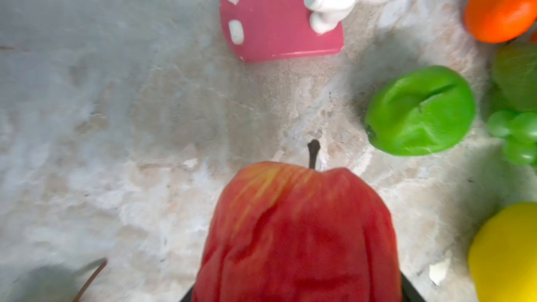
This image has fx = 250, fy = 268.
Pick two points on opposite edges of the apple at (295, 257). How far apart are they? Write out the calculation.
Physical span ~ 5.2 cm
Edge pixels: (202, 257), (397, 257)
Span in pixels = 397 - 202 = 195 px
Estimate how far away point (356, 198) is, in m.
0.069
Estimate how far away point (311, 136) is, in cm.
17.2
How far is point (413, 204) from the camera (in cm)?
18.5
